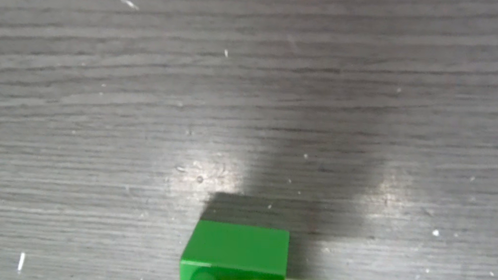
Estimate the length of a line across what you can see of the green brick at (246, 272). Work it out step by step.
Physical size ≈ 3.1 cm
Endpoints: (179, 267), (285, 276)
Apparent size = √((285 - 179)² + (276 - 267)²) = 106 px
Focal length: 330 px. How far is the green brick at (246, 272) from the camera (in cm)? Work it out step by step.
Distance = focal length × physical size / apparent size = 330 × 3.1 / 106 = 9.7 cm
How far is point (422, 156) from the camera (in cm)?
10.1
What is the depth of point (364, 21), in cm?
9.1
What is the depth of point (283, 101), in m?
0.10
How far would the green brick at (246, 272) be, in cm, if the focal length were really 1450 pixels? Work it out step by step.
Distance = focal length × physical size / apparent size = 1450 × 3.1 / 106 = 42.4 cm
